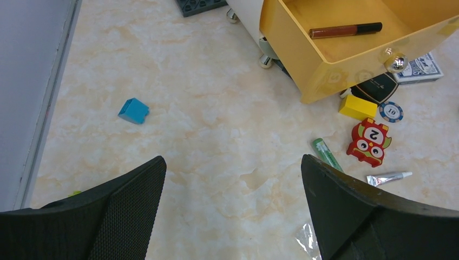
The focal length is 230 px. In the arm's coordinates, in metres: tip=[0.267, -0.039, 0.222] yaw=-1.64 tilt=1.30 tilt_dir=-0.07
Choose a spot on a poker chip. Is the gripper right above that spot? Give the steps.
Poker chip: pixel (391, 111)
Where the gripper would land: (230, 204)
Error right in the picture ≈ 0.276 m
Error up in the picture ≈ 0.154 m
Picture right, in the arm's axes = (cos(yaw), sin(yaw)) = (cos(-1.64), sin(-1.64)) = (-0.069, -0.998)
Picture up, in the arm's axes = (-sin(yaw), cos(yaw)) = (0.998, -0.069)
Move = error right * picture right + error up * picture up = 0.276 * (-0.069, -0.998) + 0.154 * (0.998, -0.069) = (0.135, -0.286) m
Goal = tip + move = (0.267, -0.039) + (0.135, -0.286) = (0.402, -0.325) m
Distance to move = sqrt(0.135^2 + (-0.286)^2) = 0.316 m
Lined up (within 0.02 m)? 0.316 >= 0.02, so no
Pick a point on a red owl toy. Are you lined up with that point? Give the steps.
Red owl toy: pixel (372, 141)
Where the gripper would land: (230, 204)
Error right in the picture ≈ 0.220 m
Error up in the picture ≈ 0.092 m
Picture right, in the arm's axes = (cos(yaw), sin(yaw)) = (cos(-1.64), sin(-1.64)) = (-0.069, -0.998)
Picture up, in the arm's axes = (-sin(yaw), cos(yaw)) = (0.998, -0.069)
Move = error right * picture right + error up * picture up = 0.220 * (-0.069, -0.998) + 0.092 * (0.998, -0.069) = (0.077, -0.226) m
Goal = tip + move = (0.267, -0.039) + (0.077, -0.226) = (0.344, -0.265) m
Distance to move = sqrt(0.077^2 + (-0.226)^2) = 0.239 m
Lined up (within 0.02 m)? 0.239 >= 0.02, so no
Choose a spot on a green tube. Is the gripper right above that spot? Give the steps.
Green tube: pixel (319, 145)
Where the gripper would land: (230, 204)
Error right in the picture ≈ 0.136 m
Error up in the picture ≈ 0.084 m
Picture right, in the arm's axes = (cos(yaw), sin(yaw)) = (cos(-1.64), sin(-1.64)) = (-0.069, -0.998)
Picture up, in the arm's axes = (-sin(yaw), cos(yaw)) = (0.998, -0.069)
Move = error right * picture right + error up * picture up = 0.136 * (-0.069, -0.998) + 0.084 * (0.998, -0.069) = (0.074, -0.142) m
Goal = tip + move = (0.267, -0.039) + (0.074, -0.142) = (0.341, -0.181) m
Distance to move = sqrt(0.074^2 + (-0.142)^2) = 0.160 m
Lined up (within 0.02 m)? 0.160 >= 0.02, so no
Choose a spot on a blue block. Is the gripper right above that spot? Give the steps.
Blue block: pixel (134, 111)
Where the gripper would land: (230, 204)
Error right in the picture ≈ -0.153 m
Error up in the picture ≈ 0.134 m
Picture right, in the arm's axes = (cos(yaw), sin(yaw)) = (cos(-1.64), sin(-1.64)) = (-0.069, -0.998)
Picture up, in the arm's axes = (-sin(yaw), cos(yaw)) = (0.998, -0.069)
Move = error right * picture right + error up * picture up = -0.153 * (-0.069, -0.998) + 0.134 * (0.998, -0.069) = (0.144, 0.143) m
Goal = tip + move = (0.267, -0.039) + (0.144, 0.143) = (0.411, 0.104) m
Distance to move = sqrt(0.144^2 + 0.143^2) = 0.203 m
Lined up (within 0.02 m)? 0.203 >= 0.02, so no
